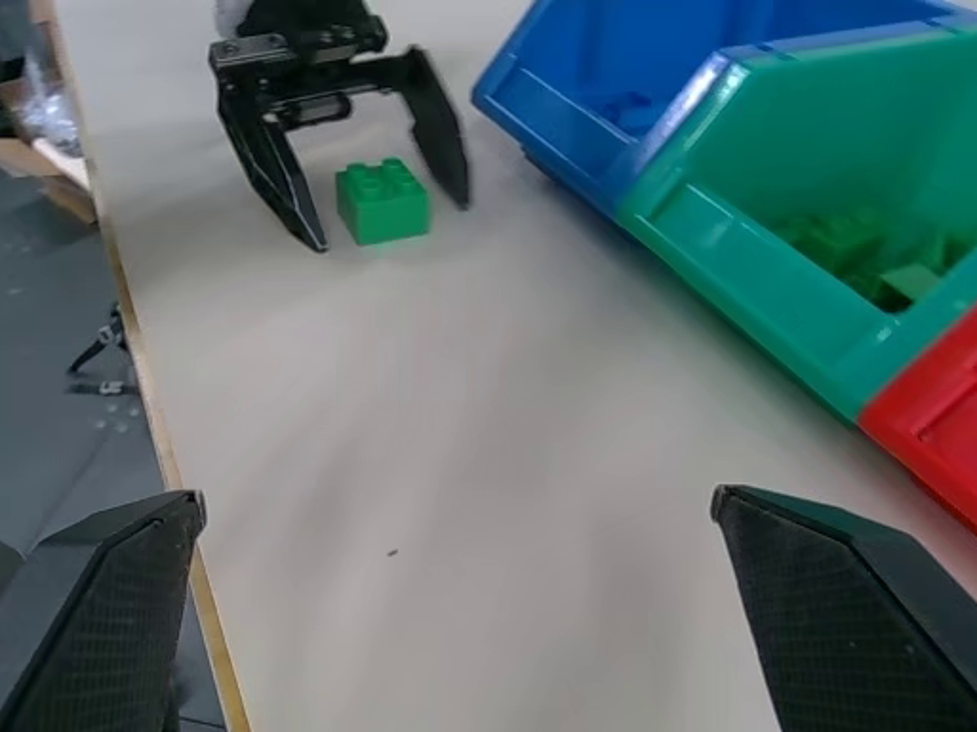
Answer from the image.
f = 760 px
> If the robot picked up the red block at (960, 418) and set it down at the green block at (381, 199), would the object move farther from the camera or closer to the camera?
farther
> Which way in the image, up or down, should the robot move the red block at (960, 418) to put it at the blue block at (593, 84)?
up
> quick depth q: does the blue block at (593, 84) need to go farther from the cam or closer to the cam to get to the red block at (960, 418)?
closer
> In the robot's view, is the green block at (381, 199) narrower than 2.9 inches?
yes
> From the camera's view, compared with the red block at (960, 418), is the green block at (381, 199) right or left?
left
> Measured against the green block at (381, 199), does the blue block at (593, 84) sit left or right in the frame?
right
> On screen, must the green block at (381, 199) move down or up to reach the red block at (960, 418)?
down
